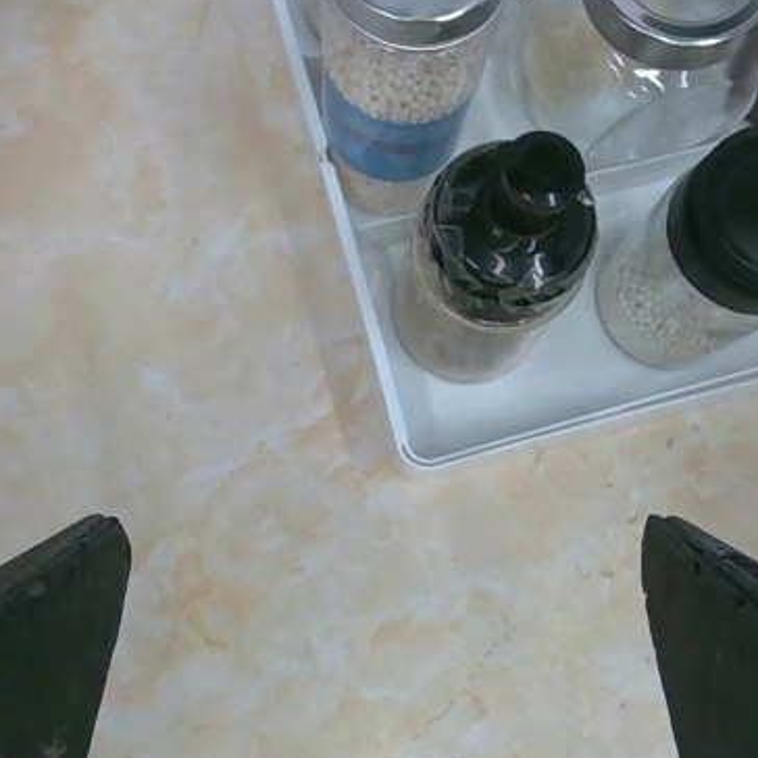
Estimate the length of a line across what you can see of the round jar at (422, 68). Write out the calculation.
Actual size ≈ 5.3 cm
Opposite edges: (325, 68), (482, 68)
Apparent size = 482 - 325 = 157 px
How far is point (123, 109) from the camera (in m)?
0.414
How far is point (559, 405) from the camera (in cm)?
40.2
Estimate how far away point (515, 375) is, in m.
0.403
